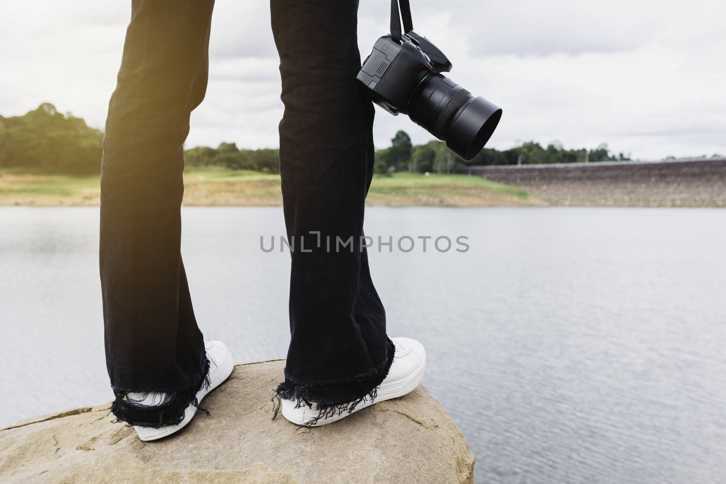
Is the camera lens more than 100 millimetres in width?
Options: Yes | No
No
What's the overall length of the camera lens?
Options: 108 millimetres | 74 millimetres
108 millimetres
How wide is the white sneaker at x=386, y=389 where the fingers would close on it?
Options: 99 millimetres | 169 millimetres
99 millimetres
